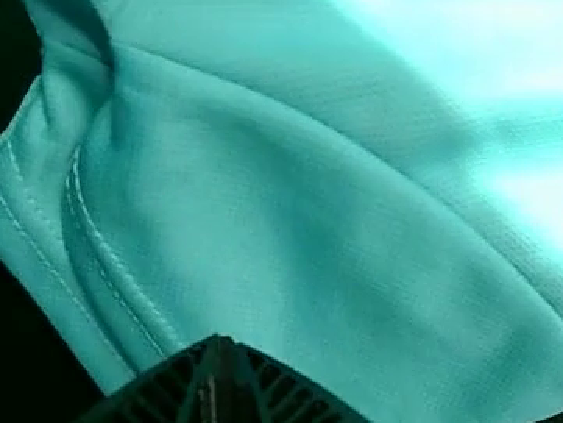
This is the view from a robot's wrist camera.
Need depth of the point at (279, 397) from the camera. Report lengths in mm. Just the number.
114
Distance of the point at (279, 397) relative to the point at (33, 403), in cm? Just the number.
10.1
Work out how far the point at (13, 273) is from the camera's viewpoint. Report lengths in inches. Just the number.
6.8
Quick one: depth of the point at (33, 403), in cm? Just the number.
18.6
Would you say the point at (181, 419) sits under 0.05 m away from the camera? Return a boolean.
False
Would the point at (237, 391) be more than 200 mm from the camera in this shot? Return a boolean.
False
